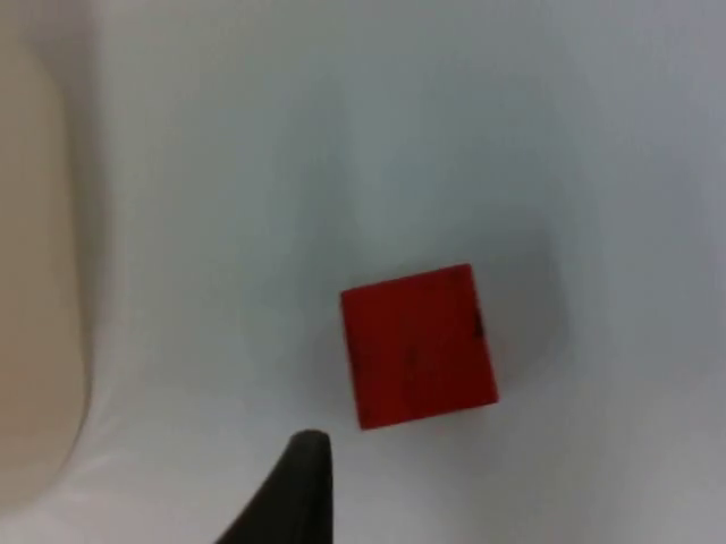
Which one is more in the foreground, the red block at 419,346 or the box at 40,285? the red block
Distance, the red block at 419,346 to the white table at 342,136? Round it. approx. 12 cm
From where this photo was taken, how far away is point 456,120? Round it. approx. 31 cm
